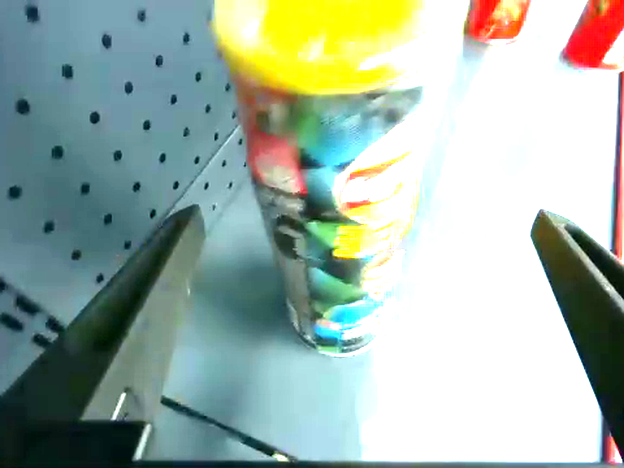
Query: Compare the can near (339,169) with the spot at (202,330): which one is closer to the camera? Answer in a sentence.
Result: Comparing the can near (339,169) with the spot at (202,330), the nearer to the camera is the can near (339,169).
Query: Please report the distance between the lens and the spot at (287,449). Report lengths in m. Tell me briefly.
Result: The depth at the spot at (287,449) is 0.244 metres.
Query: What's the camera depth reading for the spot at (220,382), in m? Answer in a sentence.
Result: The range from the camera to the spot at (220,382) is 0.270 metres.
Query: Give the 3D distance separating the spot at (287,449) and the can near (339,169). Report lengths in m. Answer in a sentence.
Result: As the crow flies, the spot at (287,449) to the can near (339,169) is 0.179 metres.
